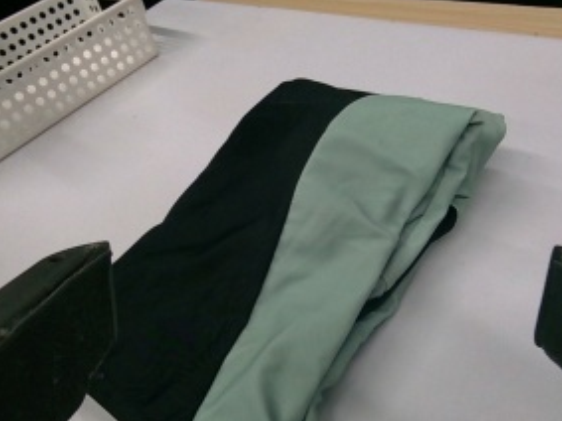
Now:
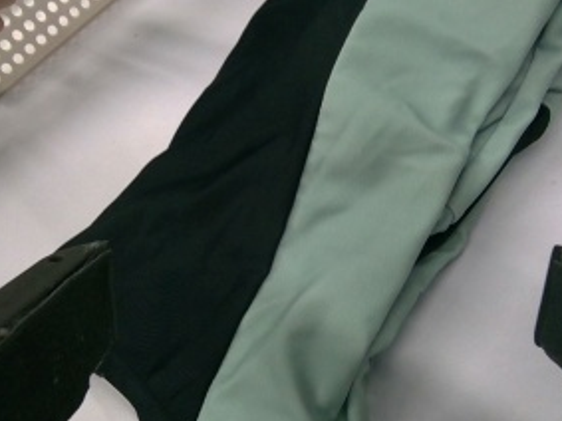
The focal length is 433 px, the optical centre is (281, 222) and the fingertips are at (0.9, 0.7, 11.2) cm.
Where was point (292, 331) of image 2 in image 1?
[263, 367]
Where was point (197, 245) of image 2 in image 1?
[190, 299]
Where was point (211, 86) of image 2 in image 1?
[205, 172]
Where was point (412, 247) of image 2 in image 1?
[354, 307]
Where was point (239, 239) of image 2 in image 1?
[224, 296]
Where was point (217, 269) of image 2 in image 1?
[206, 319]
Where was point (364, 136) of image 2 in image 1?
[323, 223]
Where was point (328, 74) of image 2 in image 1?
[298, 176]
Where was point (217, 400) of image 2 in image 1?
out of view
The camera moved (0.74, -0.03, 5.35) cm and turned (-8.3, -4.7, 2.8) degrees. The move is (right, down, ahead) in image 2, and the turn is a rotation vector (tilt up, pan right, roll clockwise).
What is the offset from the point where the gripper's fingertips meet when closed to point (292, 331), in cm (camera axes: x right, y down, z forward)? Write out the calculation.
Same point in image 1: (263, 367)
Lens distortion: small
Corrected for the turn = (263, 367) rotated by (8.3, 4.7, -2.8) degrees = (304, 300)
Disparity in y = 300 - 331 = -31 px
Pixels from centre = 300 - 222 = 78 px
Depth = (focal length * move down - pixels from centre * move ahead) / disparity = (433 * (-0.03) - 78 * 5.35) / (-31) = (-12.99 - 417.3) / (-31) = -430.29 / (-31) = 13.9 cm
Right of the camera = (x - centre x) * depth / focal length = (292 - 281) * 13.9 / 433 = 0.4 cm
Down from the camera = (y - centre y) * depth / focal length = (331 - 222) * 13.9 / 433 = 3.5 cm
Offset = (right, down, depth) - fingertips = (0.4, 3.5, 13.9) - (0.9, 0.7, 11.2) = (-0.5, 2.8, 2.7) cm
Between the fingers? no
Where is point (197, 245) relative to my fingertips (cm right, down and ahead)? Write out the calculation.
Same point in image 1: (190, 299)
Lens distortion: small
Corrected for the turn = (190, 299) rotated by (8.3, 4.7, -2.8) degrees = (230, 238)
Disparity in x = 230 - 197 = 33 px
Pixels from centre = 230 - 281 = -51 px
Depth = (focal length * move right - pixels from centre * move ahead) / disparity = (433 * 0.74 - (-51) * 5.35) / 33 = (320.42 - (-272.85)) / 33 = 593.27 / 33 = 18.0 cm
Right of the camera = (x - centre x) * depth / focal length = (197 - 281) * 18.0 / 433 = -3.5 cm
Down from the camera = (y - centre y) * depth / focal length = (245 - 222) * 18.0 / 433 = 1.0 cm
Offset = (right, down, depth) - fingertips = (-3.5, 1.0, 18.0) - (0.9, 0.7, 11.2) = (-4.4, 0.3, 6.8) cm
Between the fingers? no
